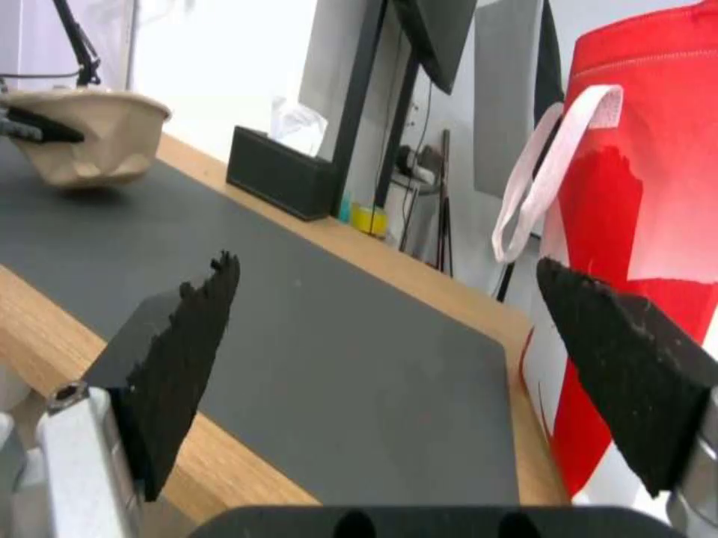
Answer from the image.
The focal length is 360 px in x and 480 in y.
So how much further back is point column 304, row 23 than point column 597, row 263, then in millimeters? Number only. 593
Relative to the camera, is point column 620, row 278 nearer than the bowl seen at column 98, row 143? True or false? True.
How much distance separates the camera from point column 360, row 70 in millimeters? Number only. 964
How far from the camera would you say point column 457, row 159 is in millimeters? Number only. 2876
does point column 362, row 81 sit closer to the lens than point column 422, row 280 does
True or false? False.
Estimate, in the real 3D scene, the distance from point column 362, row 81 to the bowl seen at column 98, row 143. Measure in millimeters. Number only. 680
